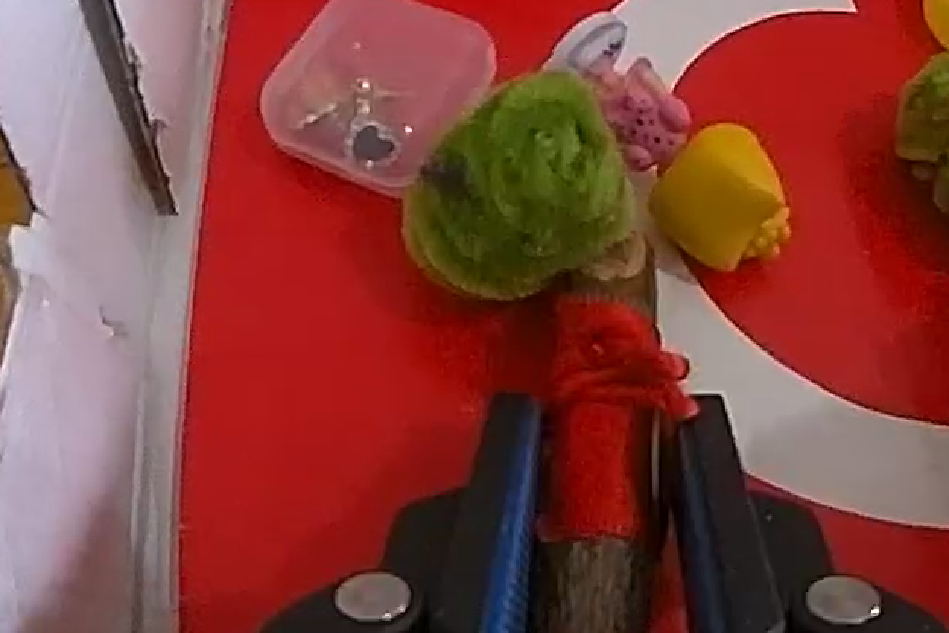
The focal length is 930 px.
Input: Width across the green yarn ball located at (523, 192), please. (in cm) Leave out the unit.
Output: 3
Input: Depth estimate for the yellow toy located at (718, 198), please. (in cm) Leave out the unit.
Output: 15
